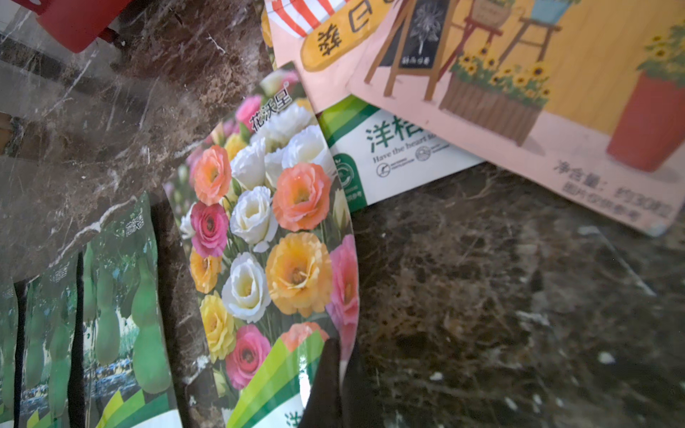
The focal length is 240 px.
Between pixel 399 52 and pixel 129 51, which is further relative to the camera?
pixel 129 51

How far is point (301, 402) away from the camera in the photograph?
4.18 inches

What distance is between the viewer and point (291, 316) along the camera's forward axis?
11.0cm

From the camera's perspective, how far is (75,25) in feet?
0.646

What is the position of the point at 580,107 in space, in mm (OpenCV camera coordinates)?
(77, -32, 77)

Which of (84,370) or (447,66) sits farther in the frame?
(84,370)

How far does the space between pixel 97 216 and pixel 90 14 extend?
6.01 inches

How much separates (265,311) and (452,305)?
0.277ft

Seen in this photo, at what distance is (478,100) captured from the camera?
0.284 ft

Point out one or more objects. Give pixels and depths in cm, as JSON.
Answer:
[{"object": "flower-print packet", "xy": [267, 241], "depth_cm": 11.9}]

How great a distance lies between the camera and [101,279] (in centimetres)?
18.6

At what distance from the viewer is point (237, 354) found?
0.125 m

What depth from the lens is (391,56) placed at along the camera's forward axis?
0.320ft

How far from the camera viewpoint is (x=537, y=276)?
0.082 metres

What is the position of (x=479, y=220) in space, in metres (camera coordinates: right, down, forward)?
(0.052, 0.003, 0.090)

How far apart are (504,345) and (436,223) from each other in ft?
0.148

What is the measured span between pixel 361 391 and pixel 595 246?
0.276ft

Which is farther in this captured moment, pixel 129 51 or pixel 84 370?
pixel 129 51
